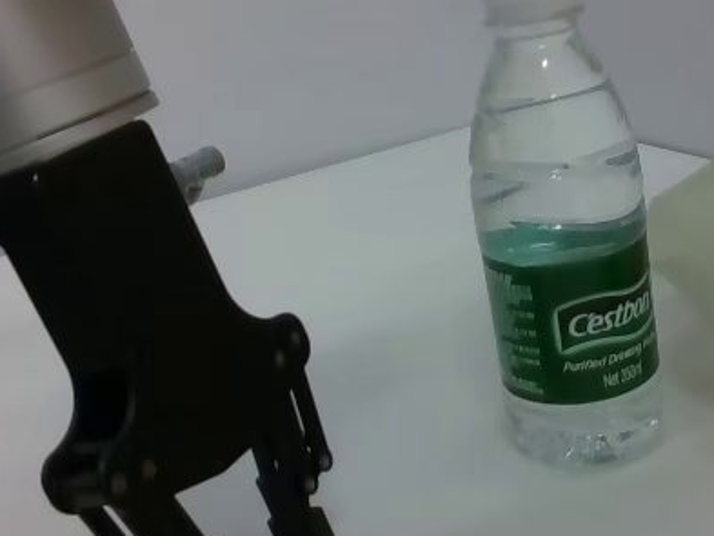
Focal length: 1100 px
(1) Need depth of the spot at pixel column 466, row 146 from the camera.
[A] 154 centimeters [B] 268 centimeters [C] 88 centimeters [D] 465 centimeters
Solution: C
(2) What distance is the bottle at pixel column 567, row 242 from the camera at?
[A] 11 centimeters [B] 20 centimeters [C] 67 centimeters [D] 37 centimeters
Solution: D
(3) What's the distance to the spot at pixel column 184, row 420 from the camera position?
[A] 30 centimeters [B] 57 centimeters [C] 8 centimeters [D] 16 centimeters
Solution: A
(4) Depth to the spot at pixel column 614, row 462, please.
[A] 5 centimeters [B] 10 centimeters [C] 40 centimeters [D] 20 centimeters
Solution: C
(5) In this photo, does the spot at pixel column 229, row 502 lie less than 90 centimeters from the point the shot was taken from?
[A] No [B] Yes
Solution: B
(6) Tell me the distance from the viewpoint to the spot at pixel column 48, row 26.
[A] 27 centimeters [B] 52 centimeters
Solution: A
